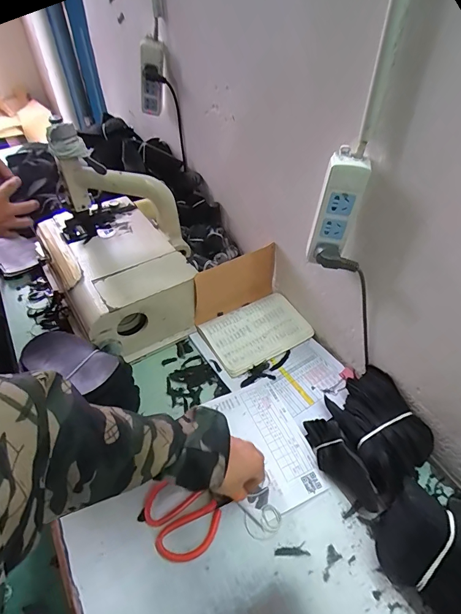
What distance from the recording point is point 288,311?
0.789 metres

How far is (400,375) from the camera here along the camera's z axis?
58.6cm

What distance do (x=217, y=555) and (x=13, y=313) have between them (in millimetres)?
630

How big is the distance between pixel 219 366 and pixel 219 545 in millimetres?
292

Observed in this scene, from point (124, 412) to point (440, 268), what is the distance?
0.420 m

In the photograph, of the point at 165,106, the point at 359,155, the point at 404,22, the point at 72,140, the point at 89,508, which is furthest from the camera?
the point at 165,106

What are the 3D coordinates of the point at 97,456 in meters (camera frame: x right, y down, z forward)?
(-0.136, 0.153, 0.377)

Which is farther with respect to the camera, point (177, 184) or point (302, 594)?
point (177, 184)

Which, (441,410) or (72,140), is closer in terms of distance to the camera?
(441,410)

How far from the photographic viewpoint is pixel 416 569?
1.450ft

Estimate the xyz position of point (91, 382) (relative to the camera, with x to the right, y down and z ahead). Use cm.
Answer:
(-20.8, 11.3, 55.0)

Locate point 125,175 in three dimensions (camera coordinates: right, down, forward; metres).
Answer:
(-0.191, -0.240, 0.675)

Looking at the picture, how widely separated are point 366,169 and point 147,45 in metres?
0.592

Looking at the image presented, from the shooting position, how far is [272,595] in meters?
0.474

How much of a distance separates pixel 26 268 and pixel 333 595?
865 mm

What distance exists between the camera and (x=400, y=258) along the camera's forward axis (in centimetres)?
49.7

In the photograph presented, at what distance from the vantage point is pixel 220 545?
508 mm

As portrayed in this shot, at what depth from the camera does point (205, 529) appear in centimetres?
51.7

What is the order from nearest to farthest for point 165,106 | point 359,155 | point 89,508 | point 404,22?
point 404,22
point 359,155
point 89,508
point 165,106

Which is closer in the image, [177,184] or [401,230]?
[401,230]

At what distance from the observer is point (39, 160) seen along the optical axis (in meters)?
1.001

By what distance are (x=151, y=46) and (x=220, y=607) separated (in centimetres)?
99.3

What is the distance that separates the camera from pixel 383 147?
447mm
